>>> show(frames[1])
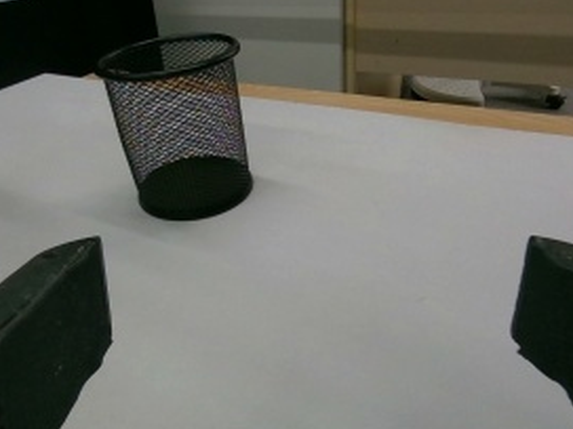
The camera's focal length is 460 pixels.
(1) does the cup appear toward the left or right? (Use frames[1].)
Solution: left
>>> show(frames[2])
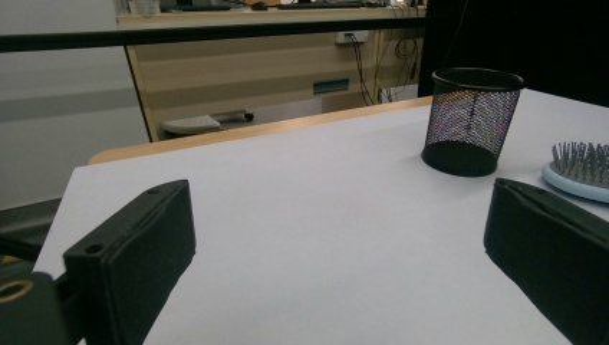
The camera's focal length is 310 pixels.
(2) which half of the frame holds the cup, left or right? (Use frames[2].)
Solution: right
